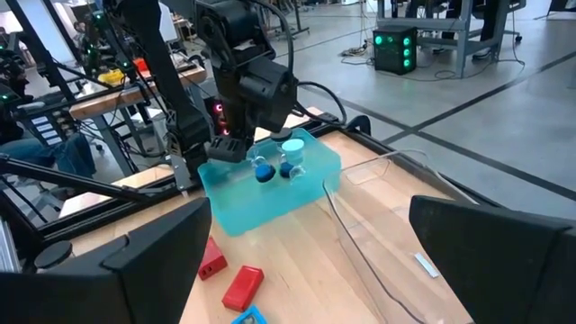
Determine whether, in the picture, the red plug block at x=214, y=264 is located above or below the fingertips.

below

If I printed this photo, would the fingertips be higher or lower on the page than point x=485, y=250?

higher

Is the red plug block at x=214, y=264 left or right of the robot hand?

left

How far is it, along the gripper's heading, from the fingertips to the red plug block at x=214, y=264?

around 27.3 cm

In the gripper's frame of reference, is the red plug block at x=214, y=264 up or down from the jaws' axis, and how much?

down: 25.6 cm

